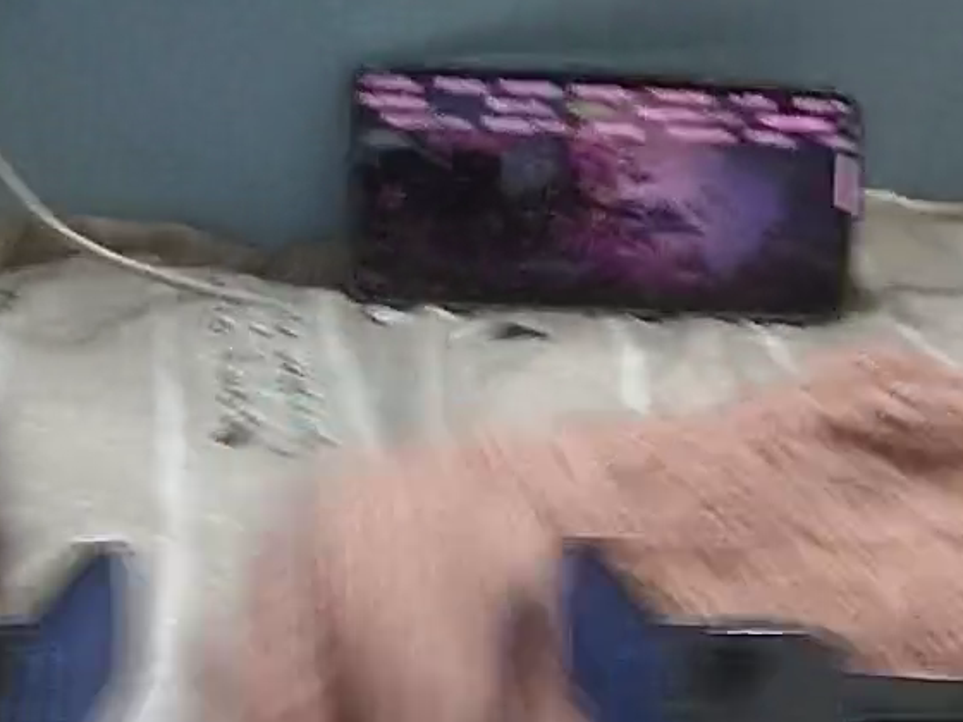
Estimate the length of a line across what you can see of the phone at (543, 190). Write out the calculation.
Actual size ≈ 16.2 cm
Opposite edges: (349, 181), (861, 205)
Size in pixels = sqrt((861 - 349)^2 + (205 - 181)^2) = 513 px
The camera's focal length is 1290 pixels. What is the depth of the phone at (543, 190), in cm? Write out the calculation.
Distance from the camera = focal length * actual size / size in pixels = 1290 * 16.2 / 513 = 40.7 cm
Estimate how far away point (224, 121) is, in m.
0.397
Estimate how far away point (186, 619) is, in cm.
23.7
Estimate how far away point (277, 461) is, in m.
0.293
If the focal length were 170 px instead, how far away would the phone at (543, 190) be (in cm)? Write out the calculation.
Distance from the camera = focal length * actual size / size in pixels = 170 * 16.2 / 513 = 5.4 cm
